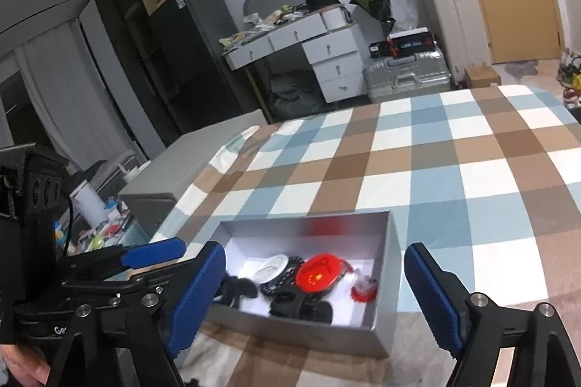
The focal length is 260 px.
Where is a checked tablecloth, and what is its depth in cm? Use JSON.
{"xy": [458, 176], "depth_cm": 27.6}
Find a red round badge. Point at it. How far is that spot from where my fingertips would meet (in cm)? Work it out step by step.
Where the fingertips would meet: pixel (318, 245), depth ≈ 12.9 cm
Red round badge: pixel (320, 272), depth ≈ 21.2 cm
Forward = object depth − fingertip depth = 21.2 − 12.9 = 8.3 cm
Right of the fingertips ≈ 0.3 cm
Down from the fingertips ≈ 4.7 cm
Total distance = √(forward² + right² + down²) = √(8.3² + 0.3² + 4.7²) = 9.5 cm
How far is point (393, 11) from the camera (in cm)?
163.5
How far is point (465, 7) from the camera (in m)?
1.080
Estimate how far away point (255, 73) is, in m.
1.983
